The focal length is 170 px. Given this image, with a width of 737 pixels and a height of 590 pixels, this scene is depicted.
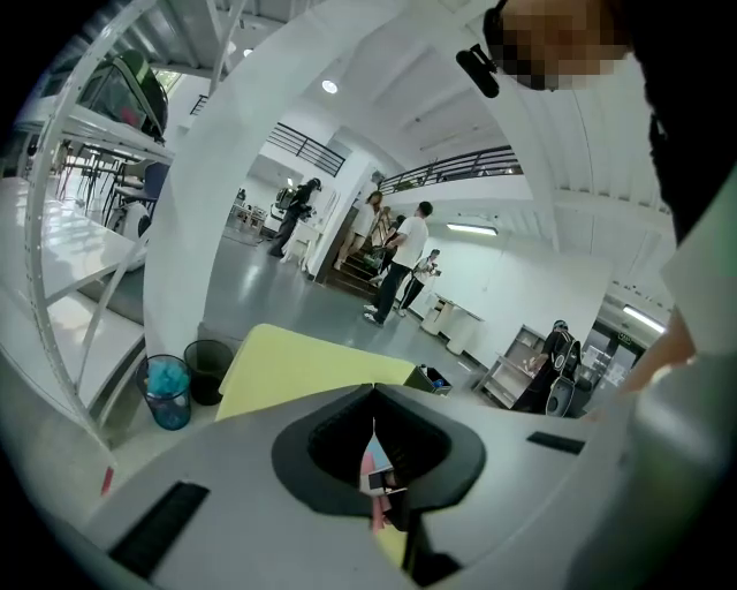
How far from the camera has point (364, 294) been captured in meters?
3.018

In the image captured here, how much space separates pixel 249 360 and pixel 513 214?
3.459m

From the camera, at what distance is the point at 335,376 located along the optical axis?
416 millimetres

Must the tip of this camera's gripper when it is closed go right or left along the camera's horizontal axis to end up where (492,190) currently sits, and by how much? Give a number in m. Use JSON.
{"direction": "right", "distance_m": 1.695}

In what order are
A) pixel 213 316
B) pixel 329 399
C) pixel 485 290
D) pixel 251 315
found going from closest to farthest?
pixel 329 399 < pixel 213 316 < pixel 251 315 < pixel 485 290

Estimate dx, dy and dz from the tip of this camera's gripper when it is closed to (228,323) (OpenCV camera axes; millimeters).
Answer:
(-833, 89, 733)

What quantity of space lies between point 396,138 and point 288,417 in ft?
21.904

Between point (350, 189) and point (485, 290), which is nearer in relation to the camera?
point (350, 189)

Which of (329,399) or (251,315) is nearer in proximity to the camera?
(329,399)

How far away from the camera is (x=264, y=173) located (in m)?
4.097

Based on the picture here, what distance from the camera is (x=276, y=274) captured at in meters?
1.946

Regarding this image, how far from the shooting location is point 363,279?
125.29 inches

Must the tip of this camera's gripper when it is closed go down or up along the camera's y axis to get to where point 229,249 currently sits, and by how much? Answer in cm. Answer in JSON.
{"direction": "up", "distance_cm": 69.3}

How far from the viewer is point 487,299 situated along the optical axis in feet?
9.189

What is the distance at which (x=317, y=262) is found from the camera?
2407 mm

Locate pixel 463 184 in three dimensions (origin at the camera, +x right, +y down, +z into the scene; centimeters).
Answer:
(150.8, -186.5, 237.3)

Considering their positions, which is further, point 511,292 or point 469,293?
point 469,293

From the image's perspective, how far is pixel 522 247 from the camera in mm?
2463

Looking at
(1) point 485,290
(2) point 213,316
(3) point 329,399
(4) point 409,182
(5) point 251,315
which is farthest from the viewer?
(4) point 409,182

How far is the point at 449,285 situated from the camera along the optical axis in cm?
346.7

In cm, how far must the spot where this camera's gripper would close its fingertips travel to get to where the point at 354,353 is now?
46.5

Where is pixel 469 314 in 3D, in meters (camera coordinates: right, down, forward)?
(1.617, 0.254, 2.665)

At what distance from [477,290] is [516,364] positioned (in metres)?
1.464

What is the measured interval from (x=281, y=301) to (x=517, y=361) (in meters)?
3.141

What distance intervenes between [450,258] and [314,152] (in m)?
4.882

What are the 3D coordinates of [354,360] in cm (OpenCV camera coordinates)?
(-5.3, 19.0, 52.0)

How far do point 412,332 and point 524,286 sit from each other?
6.696 ft
